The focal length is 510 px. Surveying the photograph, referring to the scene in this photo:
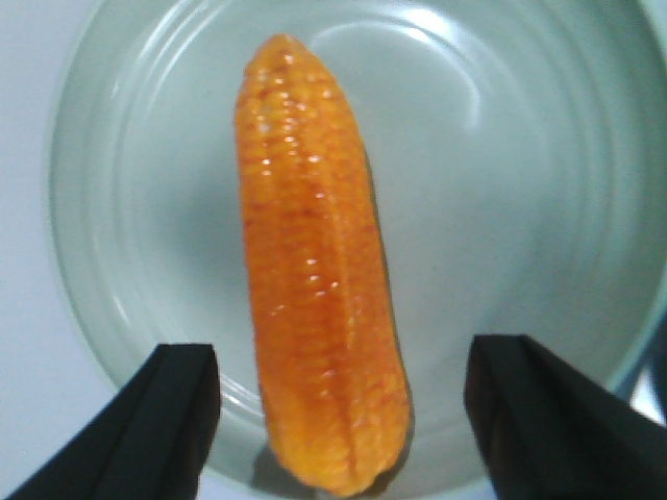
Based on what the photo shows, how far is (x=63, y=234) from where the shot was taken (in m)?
0.18

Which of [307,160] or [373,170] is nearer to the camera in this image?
[307,160]

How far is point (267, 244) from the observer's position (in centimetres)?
14.1

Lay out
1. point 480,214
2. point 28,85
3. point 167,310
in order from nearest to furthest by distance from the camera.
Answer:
point 480,214
point 167,310
point 28,85

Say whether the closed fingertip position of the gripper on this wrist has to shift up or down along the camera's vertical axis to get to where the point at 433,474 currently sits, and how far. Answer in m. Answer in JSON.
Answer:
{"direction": "down", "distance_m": 0.037}

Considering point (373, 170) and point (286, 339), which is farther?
point (373, 170)

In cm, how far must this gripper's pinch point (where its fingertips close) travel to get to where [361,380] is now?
2.3

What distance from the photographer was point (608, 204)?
143mm

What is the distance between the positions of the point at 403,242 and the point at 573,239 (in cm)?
5.0

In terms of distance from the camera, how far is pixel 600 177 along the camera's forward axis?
0.14 metres

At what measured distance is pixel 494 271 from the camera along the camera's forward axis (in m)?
0.16

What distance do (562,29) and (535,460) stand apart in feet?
0.39

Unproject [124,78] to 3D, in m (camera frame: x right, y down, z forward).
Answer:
(-0.074, -0.057, 0.186)

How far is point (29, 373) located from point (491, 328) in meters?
0.19

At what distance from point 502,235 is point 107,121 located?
0.14 meters

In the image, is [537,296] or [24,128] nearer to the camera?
[537,296]

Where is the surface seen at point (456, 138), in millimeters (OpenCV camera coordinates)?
(40, -32, 163)

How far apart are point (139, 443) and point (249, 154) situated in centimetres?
8.4

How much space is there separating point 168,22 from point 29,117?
84mm

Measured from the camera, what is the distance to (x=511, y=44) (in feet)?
0.51

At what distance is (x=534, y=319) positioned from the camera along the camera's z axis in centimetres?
15.3

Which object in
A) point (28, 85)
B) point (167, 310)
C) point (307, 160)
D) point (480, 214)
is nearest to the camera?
point (307, 160)

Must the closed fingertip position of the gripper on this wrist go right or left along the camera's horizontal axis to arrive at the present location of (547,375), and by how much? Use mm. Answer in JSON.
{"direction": "right", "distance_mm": 36}

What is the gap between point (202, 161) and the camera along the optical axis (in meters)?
0.19

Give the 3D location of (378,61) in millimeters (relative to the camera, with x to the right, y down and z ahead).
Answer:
(16, -58, 169)

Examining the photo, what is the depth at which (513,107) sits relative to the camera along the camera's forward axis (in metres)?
0.16

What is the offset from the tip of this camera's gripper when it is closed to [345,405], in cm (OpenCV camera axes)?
(0.1, 1.2, 1.8)
